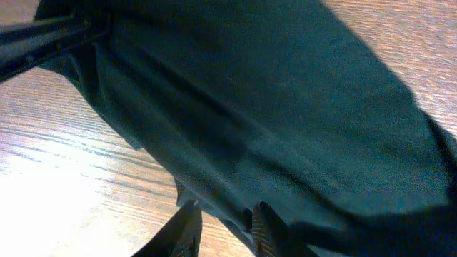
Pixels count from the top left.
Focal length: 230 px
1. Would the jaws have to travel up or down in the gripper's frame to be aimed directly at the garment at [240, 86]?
up
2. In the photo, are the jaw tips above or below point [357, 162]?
below
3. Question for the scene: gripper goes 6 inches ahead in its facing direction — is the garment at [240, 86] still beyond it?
no
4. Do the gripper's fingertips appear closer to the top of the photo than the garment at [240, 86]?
no
